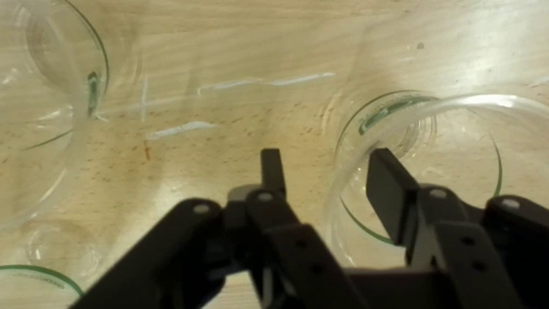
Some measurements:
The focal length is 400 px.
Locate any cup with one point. column 460, row 142
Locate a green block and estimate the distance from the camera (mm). I can't tell, because I don't see any green block.
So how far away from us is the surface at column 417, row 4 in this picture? 216 millimetres.
